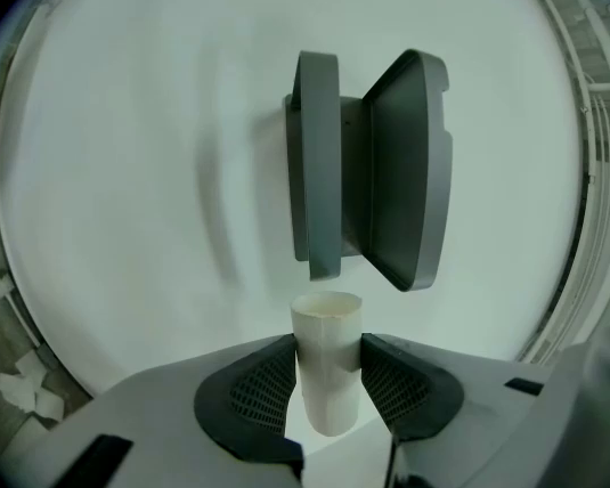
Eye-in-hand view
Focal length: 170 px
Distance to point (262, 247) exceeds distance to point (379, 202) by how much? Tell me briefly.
By about 0.034 m.

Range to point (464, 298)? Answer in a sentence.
The camera is 0.229 m from point (464, 298).

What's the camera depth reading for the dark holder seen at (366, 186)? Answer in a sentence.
It's about 0.160 m away.

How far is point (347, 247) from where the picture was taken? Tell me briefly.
Around 0.177 m.

